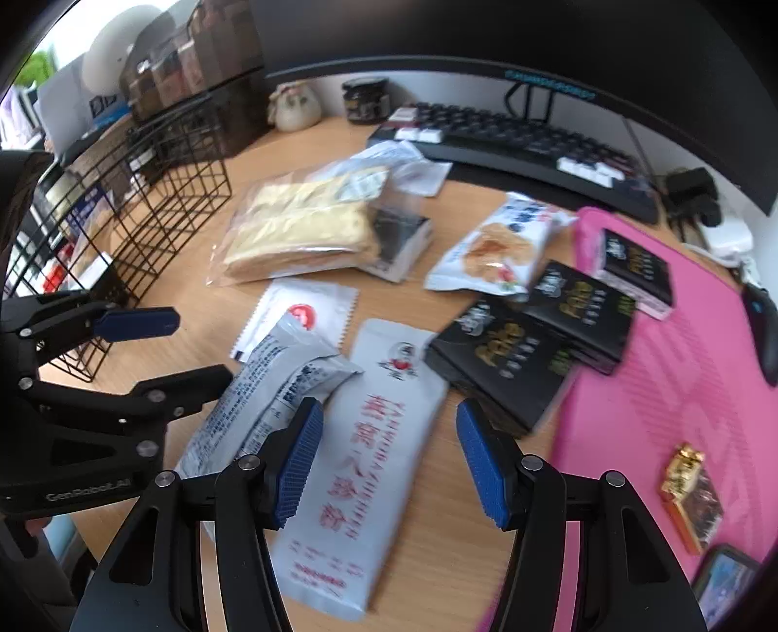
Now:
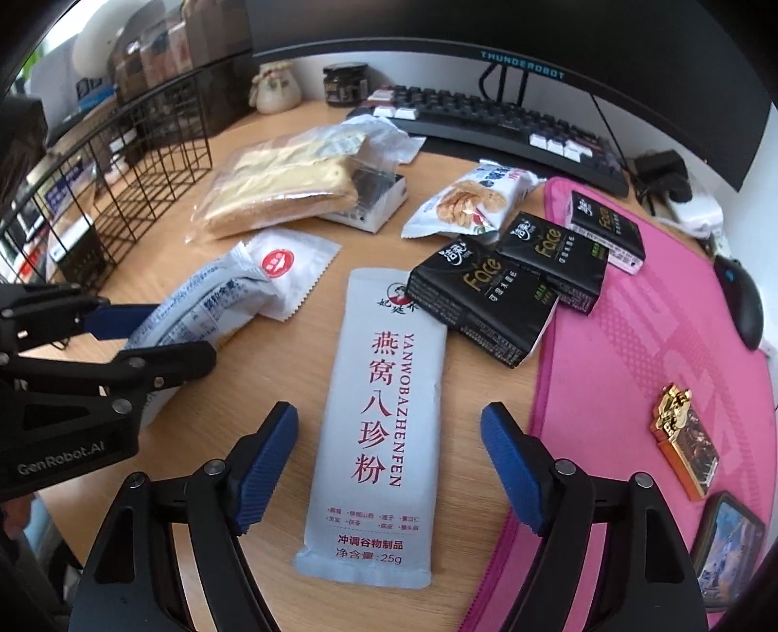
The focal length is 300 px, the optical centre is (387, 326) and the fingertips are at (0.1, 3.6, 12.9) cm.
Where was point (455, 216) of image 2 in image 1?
[482, 270]
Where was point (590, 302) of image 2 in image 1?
[611, 365]
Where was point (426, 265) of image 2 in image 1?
[443, 338]
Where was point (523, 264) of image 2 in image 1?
[548, 326]
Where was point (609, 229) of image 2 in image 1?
[638, 274]
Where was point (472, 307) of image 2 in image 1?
[484, 385]
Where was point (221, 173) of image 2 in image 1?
[239, 210]
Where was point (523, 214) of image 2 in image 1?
[552, 263]
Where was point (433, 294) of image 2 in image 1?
[448, 368]
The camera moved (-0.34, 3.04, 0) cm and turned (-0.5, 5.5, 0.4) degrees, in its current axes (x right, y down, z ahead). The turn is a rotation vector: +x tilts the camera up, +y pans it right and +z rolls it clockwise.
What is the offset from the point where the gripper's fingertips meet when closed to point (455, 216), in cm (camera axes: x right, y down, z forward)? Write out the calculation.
Match in image 1: (482, 270)
Lens distortion: too large to triangulate
Depth ≈ 15.7 cm
Right of the camera ≈ 3.8 cm
Down from the camera ≈ -6.2 cm
From the fingertips = (right, down, depth) - fingertips = (3.8, -6.2, 15.7) - (0.1, 3.6, 12.9) = (3.7, -9.8, 2.8) cm
Between the fingers? no
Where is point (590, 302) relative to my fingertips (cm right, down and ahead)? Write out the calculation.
Match in image 1: (611, 365)
Lens distortion: too large to triangulate
Depth ≈ 12.9 cm
Right of the camera ≈ 10.5 cm
Down from the camera ≈ -1.3 cm
From the fingertips = (right, down, depth) - fingertips = (10.5, -1.3, 12.9) - (0.1, 3.6, 12.9) = (10.4, -4.9, 0.0) cm
Between the fingers? no
